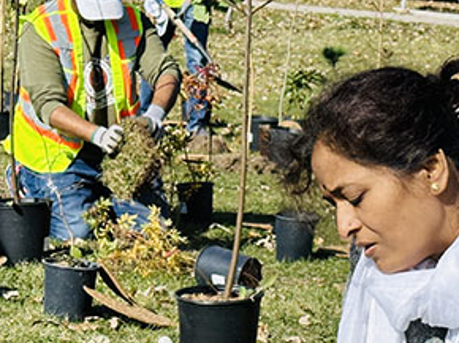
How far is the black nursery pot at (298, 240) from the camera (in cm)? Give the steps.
Edges: (295, 211), (295, 262)
Real span ≈ 27.0 cm
Span in pixels = 262 − 211 = 51 px
Focal length ≈ 1250 px
Distance from the camera = focal length × real span / span in pixels = 1250 × 27.0 / 51 = 661.8 cm
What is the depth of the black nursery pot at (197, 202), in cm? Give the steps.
Edges: (194, 181), (194, 228)
Real span ≈ 27.4 cm
Span in pixels = 228 − 181 = 47 px
Distance from the camera = focal length × real span / span in pixels = 1250 × 27.4 / 47 = 728.7 cm
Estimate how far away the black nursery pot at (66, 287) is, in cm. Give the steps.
Edges: (70, 261), (70, 321)
Real span ≈ 25.9 cm
Span in pixels = 321 − 261 = 60 px
Distance from the camera = focal length × real span / span in pixels = 1250 × 25.9 / 60 = 539.6 cm
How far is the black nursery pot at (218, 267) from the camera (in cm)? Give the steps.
Edges: (195, 263), (262, 278)
Real span ≈ 29.5 cm
Span in pixels = √((262 − 195)² + (278 − 263)²) = 69 px
Distance from the camera = focal length × real span / span in pixels = 1250 × 29.5 / 69 = 534.4 cm
